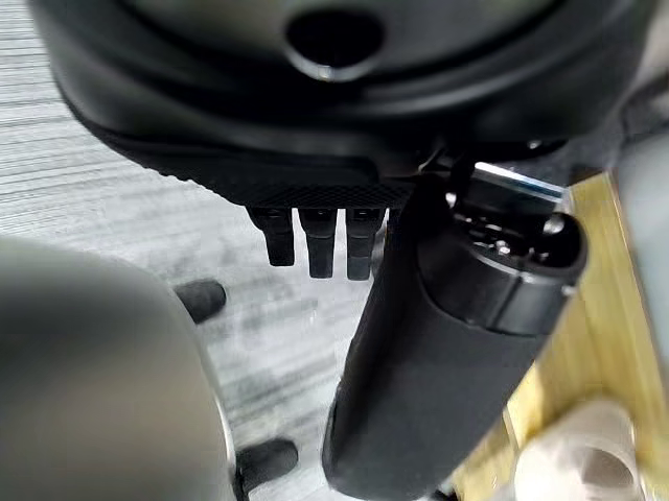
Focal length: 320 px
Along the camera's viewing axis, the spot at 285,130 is 5.2 centimetres out.
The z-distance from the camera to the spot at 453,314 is 5.6 centimetres.
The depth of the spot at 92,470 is 13.0 centimetres.
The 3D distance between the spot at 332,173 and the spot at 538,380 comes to 51.6 centimetres.
